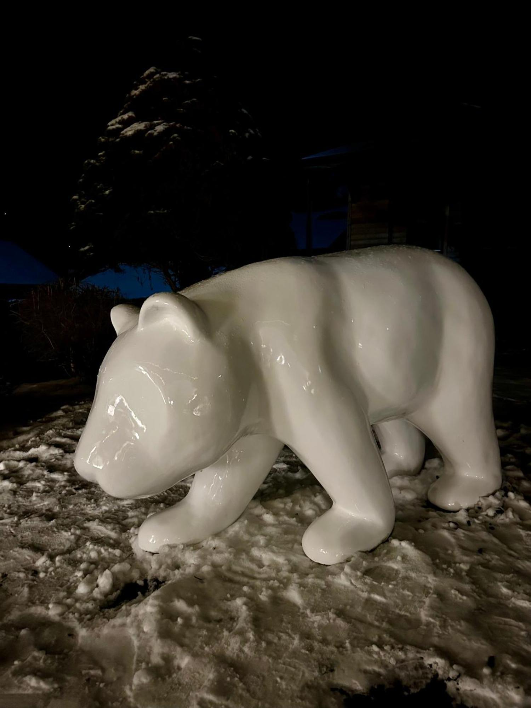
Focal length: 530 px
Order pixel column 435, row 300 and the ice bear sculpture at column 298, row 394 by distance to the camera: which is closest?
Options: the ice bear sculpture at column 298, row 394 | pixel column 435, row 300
the ice bear sculpture at column 298, row 394
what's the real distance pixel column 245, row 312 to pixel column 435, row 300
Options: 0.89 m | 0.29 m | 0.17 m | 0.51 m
0.89 m
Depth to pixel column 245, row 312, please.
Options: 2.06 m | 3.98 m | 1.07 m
2.06 m
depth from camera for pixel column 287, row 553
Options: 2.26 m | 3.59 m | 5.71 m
2.26 m
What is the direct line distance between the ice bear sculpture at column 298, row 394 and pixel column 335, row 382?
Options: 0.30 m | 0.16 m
0.16 m
